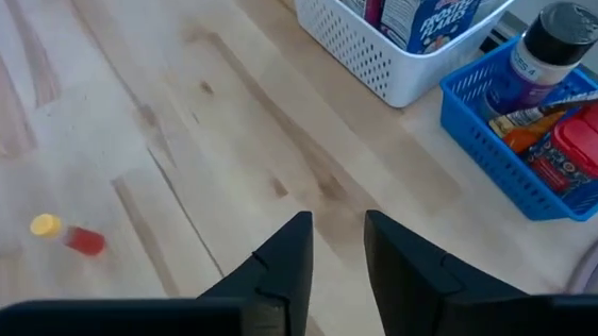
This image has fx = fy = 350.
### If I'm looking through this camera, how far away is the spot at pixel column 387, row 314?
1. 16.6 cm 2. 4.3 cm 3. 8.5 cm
3

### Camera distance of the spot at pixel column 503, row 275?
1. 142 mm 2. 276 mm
2

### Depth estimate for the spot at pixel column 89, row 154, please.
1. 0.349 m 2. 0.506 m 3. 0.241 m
1

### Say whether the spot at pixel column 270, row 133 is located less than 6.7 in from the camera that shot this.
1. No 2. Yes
1

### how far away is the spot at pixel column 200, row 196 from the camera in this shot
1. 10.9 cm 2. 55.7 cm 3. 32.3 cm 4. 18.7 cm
3

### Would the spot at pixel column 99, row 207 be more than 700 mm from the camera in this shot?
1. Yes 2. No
2

